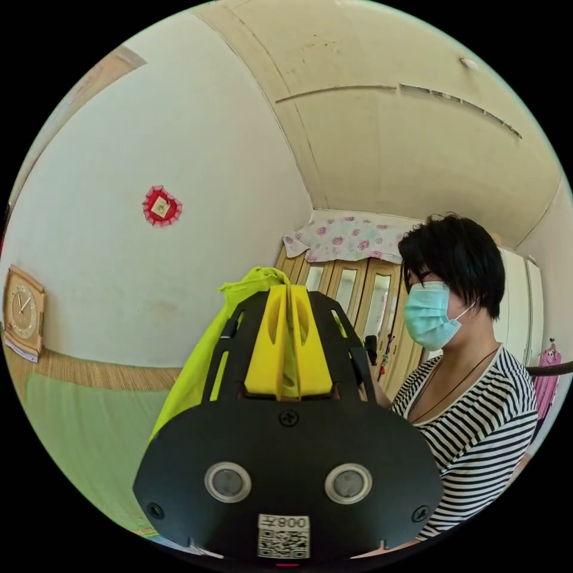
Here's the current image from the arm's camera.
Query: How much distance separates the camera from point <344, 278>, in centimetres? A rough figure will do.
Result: About 167 cm.
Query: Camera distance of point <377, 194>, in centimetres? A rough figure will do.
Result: 177 cm from the camera.
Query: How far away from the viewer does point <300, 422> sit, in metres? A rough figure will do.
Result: Depth: 0.05 m.
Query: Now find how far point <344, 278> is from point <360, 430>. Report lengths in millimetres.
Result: I get 1730 mm.
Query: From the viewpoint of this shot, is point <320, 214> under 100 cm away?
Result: no
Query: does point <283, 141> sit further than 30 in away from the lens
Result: yes
